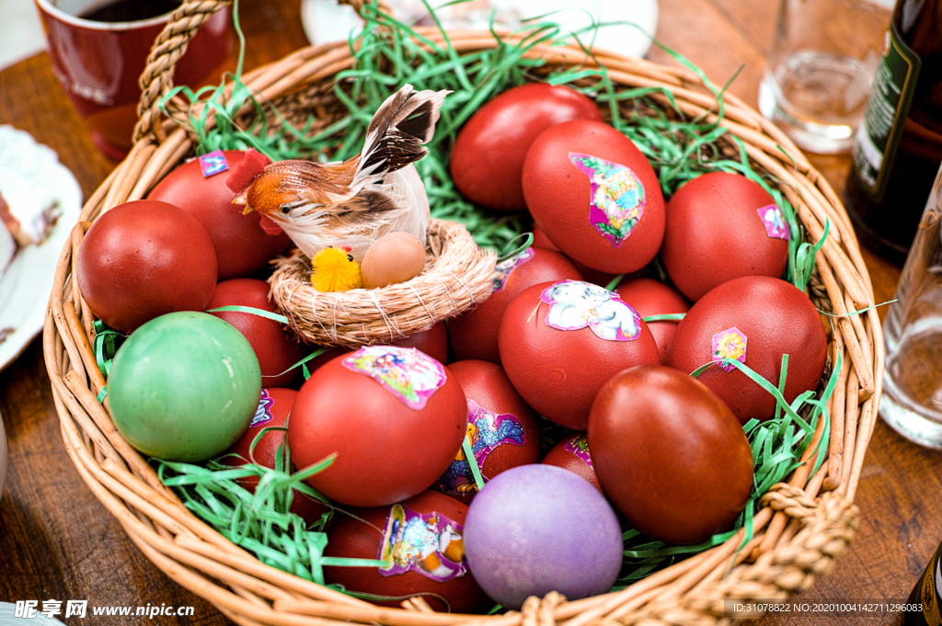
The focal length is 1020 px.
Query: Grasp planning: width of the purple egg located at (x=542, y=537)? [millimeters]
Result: Somewhere near 45 mm.
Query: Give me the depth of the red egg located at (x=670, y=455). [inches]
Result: Somewhere near 11.2 in.
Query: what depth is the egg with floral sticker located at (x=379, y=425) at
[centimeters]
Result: Approximately 29.3 cm.
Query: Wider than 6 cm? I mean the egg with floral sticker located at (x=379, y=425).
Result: No
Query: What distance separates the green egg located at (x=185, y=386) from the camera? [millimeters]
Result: Somewhere near 296 mm.
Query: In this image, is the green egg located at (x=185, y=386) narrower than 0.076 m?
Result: Yes
